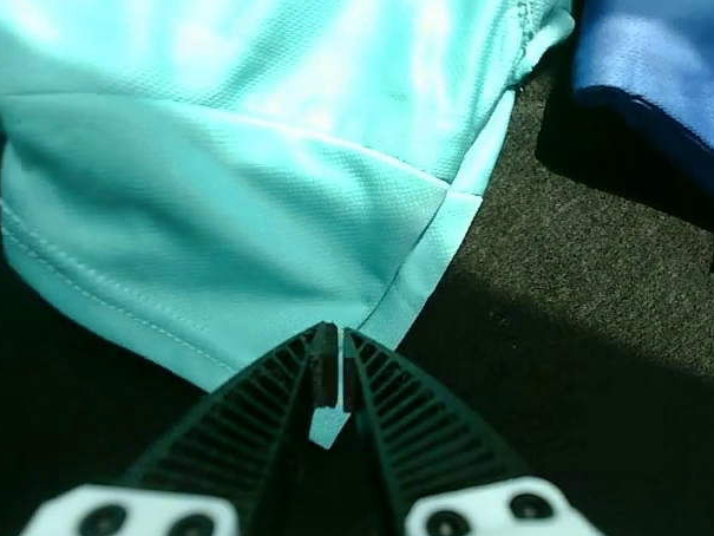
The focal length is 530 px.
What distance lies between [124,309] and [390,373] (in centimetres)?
9.3

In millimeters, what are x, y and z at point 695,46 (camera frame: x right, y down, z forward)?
(108, -70, 169)

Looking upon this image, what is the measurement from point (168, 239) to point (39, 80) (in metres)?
0.058

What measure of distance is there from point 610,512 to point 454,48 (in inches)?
7.68

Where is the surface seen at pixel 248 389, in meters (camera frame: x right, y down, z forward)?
(-0.022, 0.024, 0.109)

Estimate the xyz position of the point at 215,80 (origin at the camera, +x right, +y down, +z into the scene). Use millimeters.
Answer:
(-42, -55, 157)

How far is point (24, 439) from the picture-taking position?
0.602 ft

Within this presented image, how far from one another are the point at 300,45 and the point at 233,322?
0.089 meters

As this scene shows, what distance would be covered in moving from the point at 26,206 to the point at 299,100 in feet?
0.282

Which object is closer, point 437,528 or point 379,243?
point 437,528

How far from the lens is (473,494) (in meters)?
0.078

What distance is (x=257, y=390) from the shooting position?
0.107 metres

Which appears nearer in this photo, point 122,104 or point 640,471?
point 122,104

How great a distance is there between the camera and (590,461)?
22.2 centimetres

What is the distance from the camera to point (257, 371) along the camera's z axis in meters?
0.113

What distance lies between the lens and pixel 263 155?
0.158 metres

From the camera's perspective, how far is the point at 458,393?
210mm

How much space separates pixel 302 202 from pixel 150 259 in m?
0.049

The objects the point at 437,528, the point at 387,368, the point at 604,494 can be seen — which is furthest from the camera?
the point at 604,494

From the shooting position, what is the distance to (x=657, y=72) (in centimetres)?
16.6

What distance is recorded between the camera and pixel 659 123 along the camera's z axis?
172 mm

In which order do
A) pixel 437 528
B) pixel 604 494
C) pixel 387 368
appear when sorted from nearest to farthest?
pixel 437 528 → pixel 387 368 → pixel 604 494
